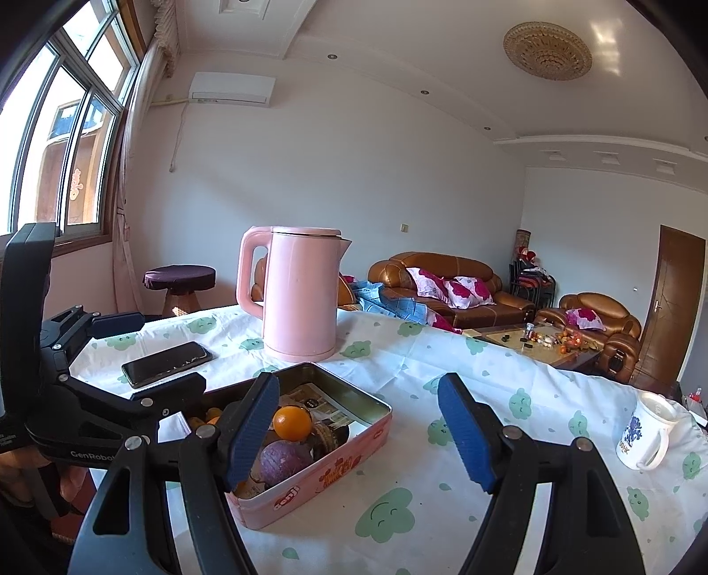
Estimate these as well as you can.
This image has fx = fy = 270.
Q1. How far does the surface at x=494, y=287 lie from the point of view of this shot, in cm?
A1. 336.8

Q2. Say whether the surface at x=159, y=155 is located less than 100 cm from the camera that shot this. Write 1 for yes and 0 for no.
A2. 0

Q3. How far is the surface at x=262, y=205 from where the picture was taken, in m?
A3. 2.271

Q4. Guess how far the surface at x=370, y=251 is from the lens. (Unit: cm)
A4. 289.6

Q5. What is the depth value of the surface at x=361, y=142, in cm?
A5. 248.5

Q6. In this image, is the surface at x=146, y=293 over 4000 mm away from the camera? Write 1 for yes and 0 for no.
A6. 0

